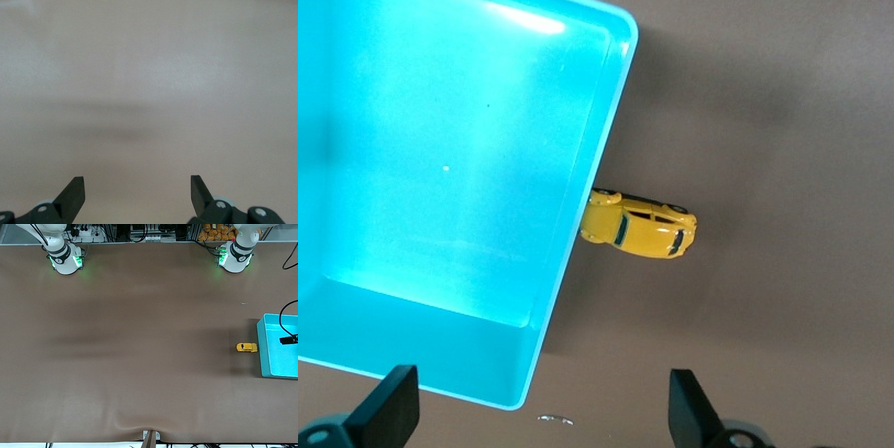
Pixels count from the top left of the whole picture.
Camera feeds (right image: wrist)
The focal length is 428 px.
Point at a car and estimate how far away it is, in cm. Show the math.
Position in the image: (639, 225)
Edges: (632, 253), (645, 200)
Size in the image = √((645 − 632)² + (253 − 200)²) = 55 px
Physical size ≈ 5.0 cm
Distance from the camera = focal length × physical size / size in the image = 428 × 5.0 / 55 = 38.9 cm
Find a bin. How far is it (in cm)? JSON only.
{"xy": [464, 161], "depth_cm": 38.0}
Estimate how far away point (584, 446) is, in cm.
52.9
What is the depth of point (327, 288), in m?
0.425
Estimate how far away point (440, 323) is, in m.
0.431
